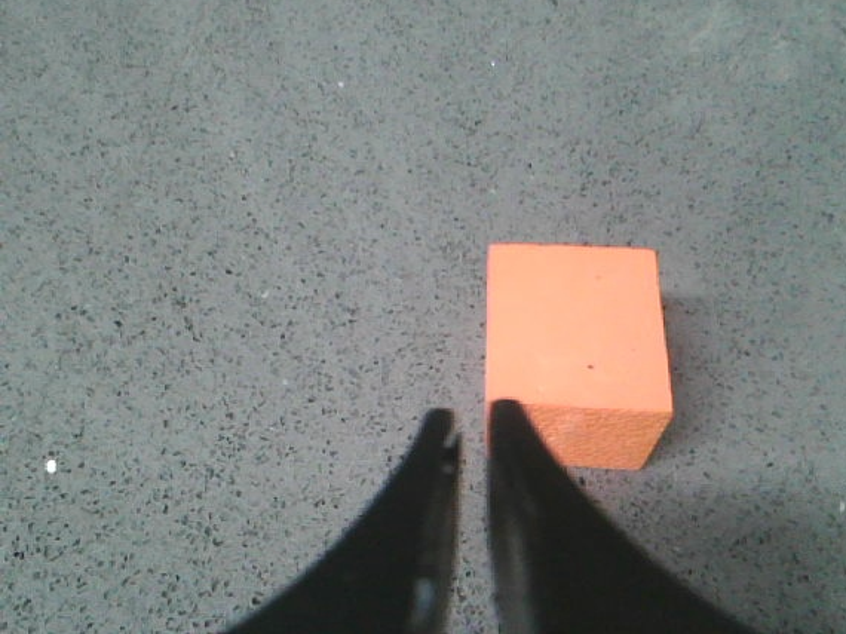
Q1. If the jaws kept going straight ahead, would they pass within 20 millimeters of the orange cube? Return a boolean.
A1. False

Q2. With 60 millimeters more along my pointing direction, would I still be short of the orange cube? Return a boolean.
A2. True

